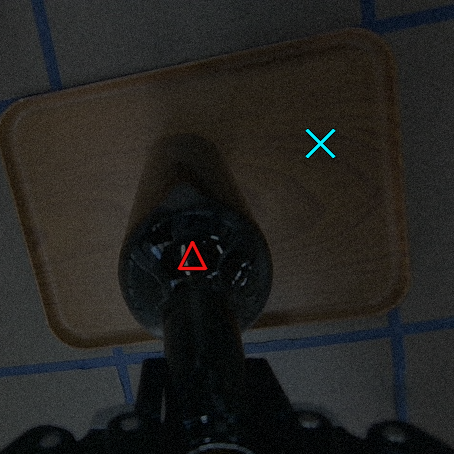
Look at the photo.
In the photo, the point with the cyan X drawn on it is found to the right of the gripper.
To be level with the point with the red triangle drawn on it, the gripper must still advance 2.4 cm.
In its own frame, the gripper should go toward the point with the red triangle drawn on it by 0.4 cm to the left and 4.4 cm up.
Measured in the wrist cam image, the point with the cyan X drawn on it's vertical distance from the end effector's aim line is 10.4 cm up.
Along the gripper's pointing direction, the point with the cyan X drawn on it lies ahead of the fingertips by 18.9 cm.
